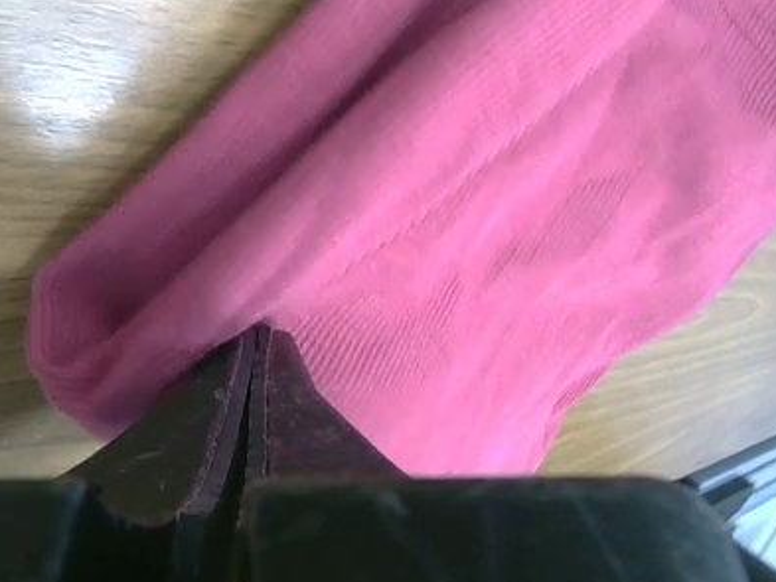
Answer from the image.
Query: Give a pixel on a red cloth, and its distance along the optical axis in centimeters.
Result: (540, 152), 18 cm
